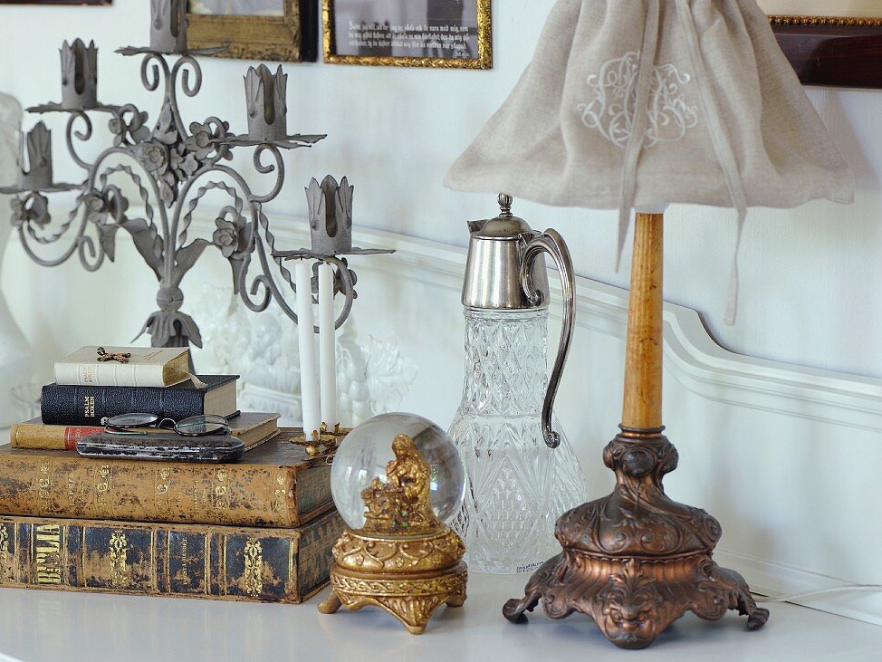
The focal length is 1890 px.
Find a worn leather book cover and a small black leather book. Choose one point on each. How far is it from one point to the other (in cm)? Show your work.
Worn leather book cover: pixel (154, 558), depth: about 135.3 cm
Small black leather book: pixel (137, 400), depth: about 140.7 cm
Offset across the image: about 11.2 cm
Depth offset = 140.7 - 135.3 = 5.4 cm
Straight-line distance = sqrt(offset across the image^2 + depth offset^2) = sqrt(11.2^2 + 5.4^2) = 12.4 cm
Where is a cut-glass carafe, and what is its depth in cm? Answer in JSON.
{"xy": [512, 399], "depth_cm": 141.0}
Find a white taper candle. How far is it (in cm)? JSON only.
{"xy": [306, 348], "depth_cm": 142.6}
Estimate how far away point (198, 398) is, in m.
1.401
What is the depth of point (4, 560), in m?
1.383
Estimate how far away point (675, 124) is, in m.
1.184
